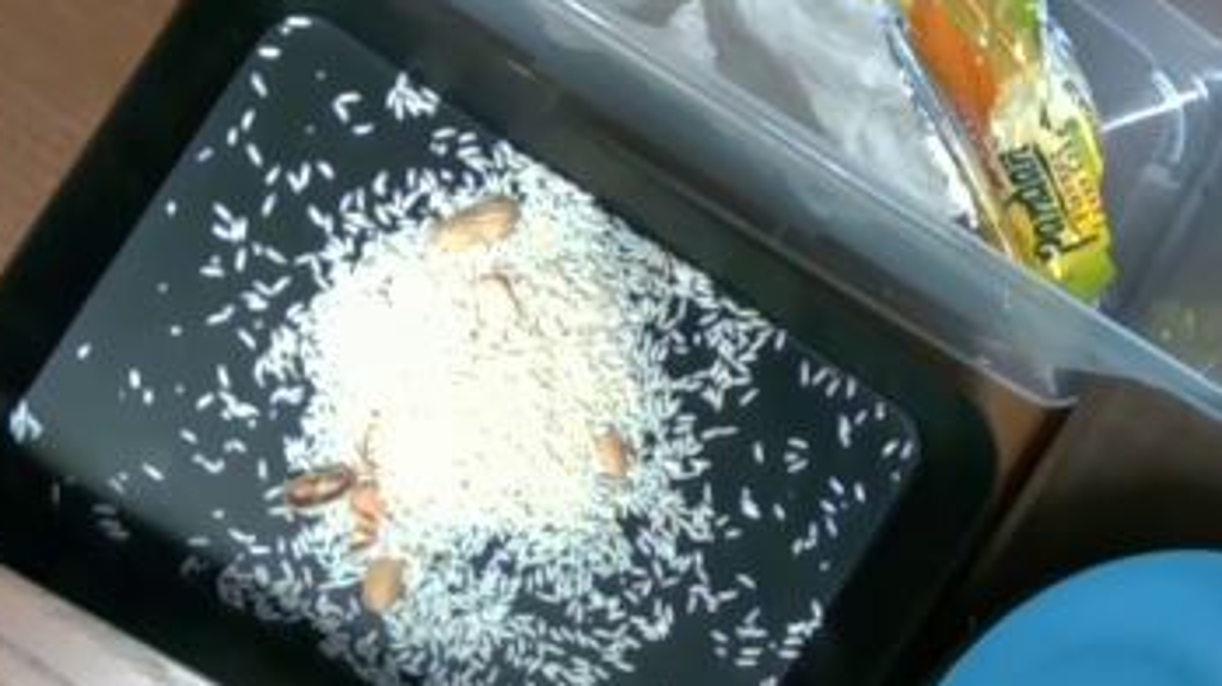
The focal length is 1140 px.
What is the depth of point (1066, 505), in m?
0.399
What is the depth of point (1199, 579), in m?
0.383
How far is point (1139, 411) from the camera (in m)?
0.402
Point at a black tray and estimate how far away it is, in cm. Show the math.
Position in the image: (12, 505)
Edge pixels: (62, 190), (884, 684)
Span in pixels = √((884 − 62)² + (684 − 190)²) = 959 px
Physical span ≈ 29.8 cm
Depth = focal length × physical span / span in pixels = 1140 × 29.8 / 959 = 35.4 cm
